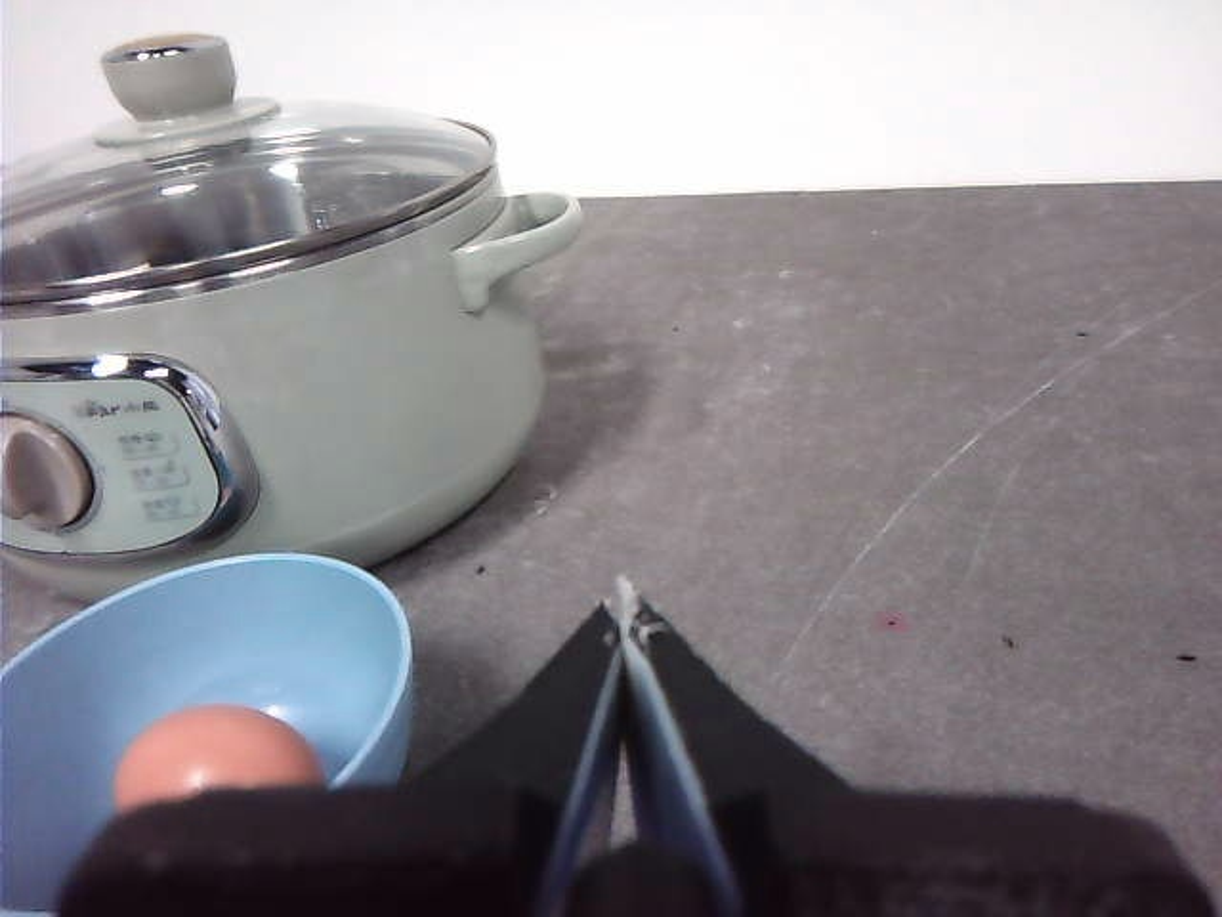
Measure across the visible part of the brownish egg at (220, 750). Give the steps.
Physical size ~ 5.0 cm
Edge pixels: (118, 765), (304, 739)
Size in pixels = sqrt((304 - 118)**2 + (765 - 739)**2) = 188 px
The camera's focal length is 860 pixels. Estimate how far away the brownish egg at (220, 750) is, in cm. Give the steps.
Distance = focal length * physical size / size in pixels = 860 * 5.0 / 188 = 22.9 cm
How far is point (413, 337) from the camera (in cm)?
30.9
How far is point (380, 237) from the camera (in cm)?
29.2
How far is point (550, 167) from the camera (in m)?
0.804
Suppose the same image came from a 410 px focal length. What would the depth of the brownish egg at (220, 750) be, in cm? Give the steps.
Distance = focal length * physical size / size in pixels = 410 * 5.0 / 188 = 10.9 cm
